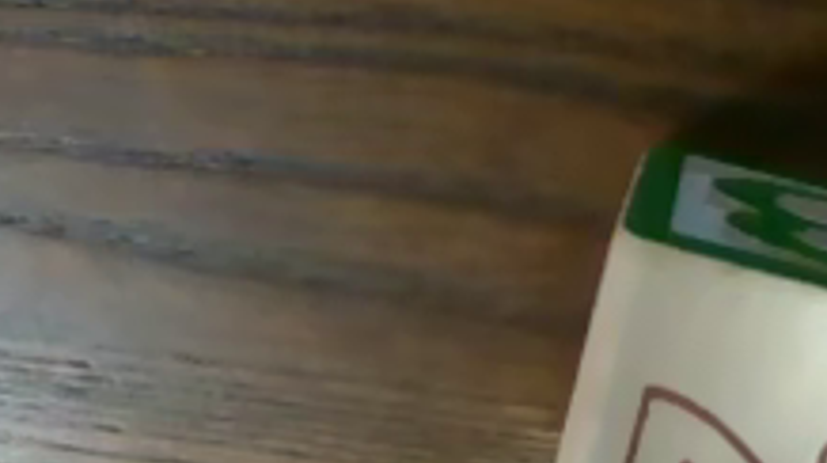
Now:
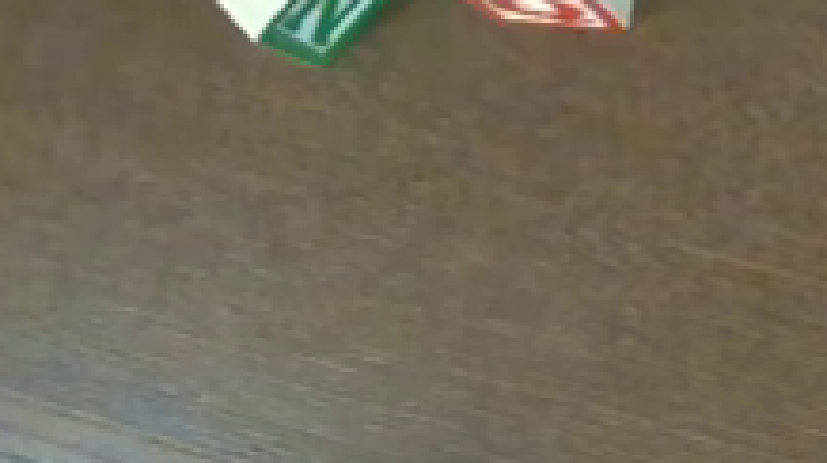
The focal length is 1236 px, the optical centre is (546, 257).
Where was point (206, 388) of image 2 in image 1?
out of view
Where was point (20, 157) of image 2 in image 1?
out of view
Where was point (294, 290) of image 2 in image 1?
out of view
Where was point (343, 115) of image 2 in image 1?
out of view
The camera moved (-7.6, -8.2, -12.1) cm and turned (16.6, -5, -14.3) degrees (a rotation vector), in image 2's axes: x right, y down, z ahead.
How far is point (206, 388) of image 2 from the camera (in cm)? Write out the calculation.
In image 1: out of view, so can't triangulate
Estimated depth: about 27.7 cm
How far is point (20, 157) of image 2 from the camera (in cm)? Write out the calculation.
In image 1: out of view, so can't triangulate
Estimated depth: about 29.5 cm
